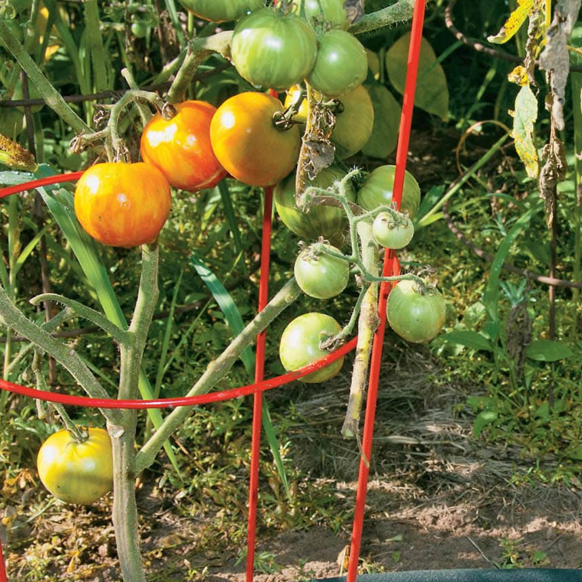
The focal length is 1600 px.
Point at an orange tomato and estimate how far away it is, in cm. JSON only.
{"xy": [254, 139], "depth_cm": 98.6}
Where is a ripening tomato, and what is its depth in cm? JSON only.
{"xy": [122, 203], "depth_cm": 97.3}
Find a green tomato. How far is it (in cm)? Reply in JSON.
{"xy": [273, 48], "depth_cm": 91.0}
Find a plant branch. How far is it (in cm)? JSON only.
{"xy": [217, 372], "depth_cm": 113.4}
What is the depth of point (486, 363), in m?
1.681
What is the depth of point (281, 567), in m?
1.476
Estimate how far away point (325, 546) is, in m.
1.501
